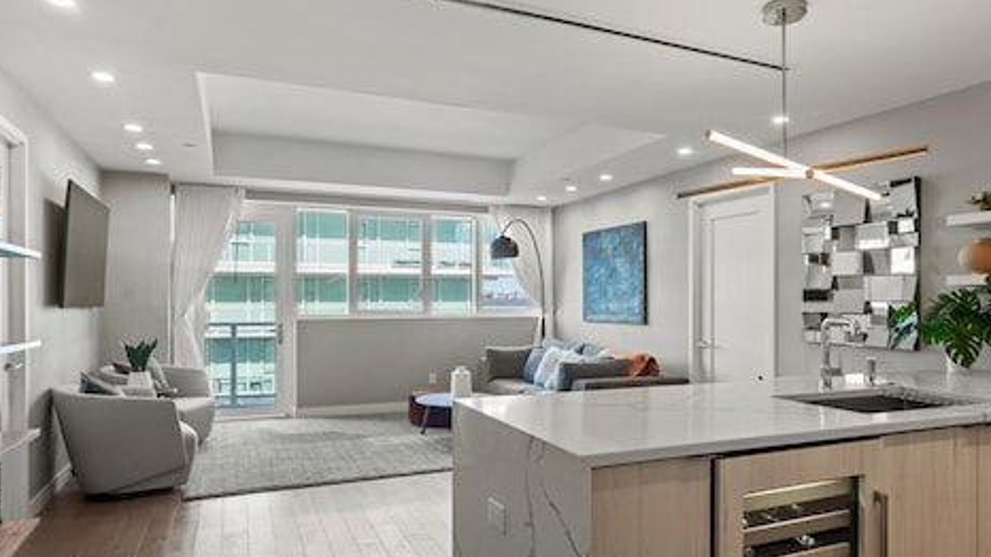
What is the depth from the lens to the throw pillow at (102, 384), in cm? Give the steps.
Opposite edges: (79, 382), (120, 385)
Real size parallel to the image plane ≈ 27.1 cm
Size in the image = sqrt((120 - 79)^2 + (385 - 382)^2) = 41 px
Focal length ≈ 670 px
Distance from the camera = focal length * real size / size in the image = 670 * 27.1 / 41 = 442.9 cm
